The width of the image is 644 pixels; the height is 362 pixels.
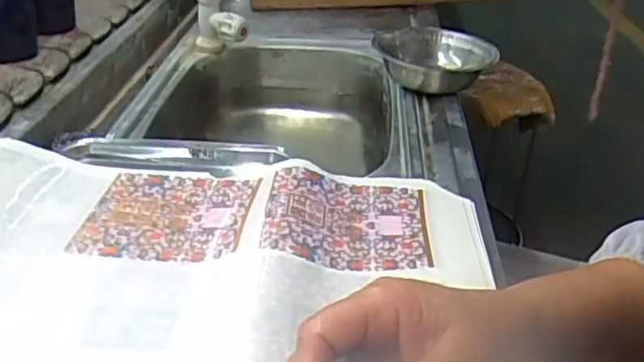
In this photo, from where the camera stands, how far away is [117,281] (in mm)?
496

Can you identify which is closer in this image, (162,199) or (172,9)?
(162,199)

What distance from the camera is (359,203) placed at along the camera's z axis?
591 mm

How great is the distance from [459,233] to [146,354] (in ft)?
0.911

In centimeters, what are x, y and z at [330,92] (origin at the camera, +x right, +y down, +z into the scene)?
(1.3, -14.0, 101.0)

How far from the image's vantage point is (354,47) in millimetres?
1011

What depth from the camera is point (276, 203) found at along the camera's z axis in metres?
0.559

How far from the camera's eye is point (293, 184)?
1.918 ft

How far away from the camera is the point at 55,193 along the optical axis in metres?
0.600

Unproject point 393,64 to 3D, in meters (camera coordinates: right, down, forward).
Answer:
(0.091, -0.147, 0.801)

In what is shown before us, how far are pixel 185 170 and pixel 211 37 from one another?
42.2cm

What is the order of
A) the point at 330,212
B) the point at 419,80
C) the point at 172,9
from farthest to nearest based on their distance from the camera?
the point at 172,9, the point at 419,80, the point at 330,212

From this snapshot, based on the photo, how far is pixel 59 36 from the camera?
0.937 meters

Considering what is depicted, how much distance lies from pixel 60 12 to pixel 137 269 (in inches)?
23.10

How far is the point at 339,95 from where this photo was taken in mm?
1004

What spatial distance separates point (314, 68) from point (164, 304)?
61.9cm

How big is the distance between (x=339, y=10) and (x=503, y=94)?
1.510 ft

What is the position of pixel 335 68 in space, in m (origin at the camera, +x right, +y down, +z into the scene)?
(0.022, -0.179, 1.011)

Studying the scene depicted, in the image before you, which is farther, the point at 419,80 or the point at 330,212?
the point at 419,80

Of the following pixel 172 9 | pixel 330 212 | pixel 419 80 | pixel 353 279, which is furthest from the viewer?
pixel 172 9

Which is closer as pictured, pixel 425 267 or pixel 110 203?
pixel 425 267

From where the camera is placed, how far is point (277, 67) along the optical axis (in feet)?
3.369

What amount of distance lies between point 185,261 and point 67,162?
8.10 inches
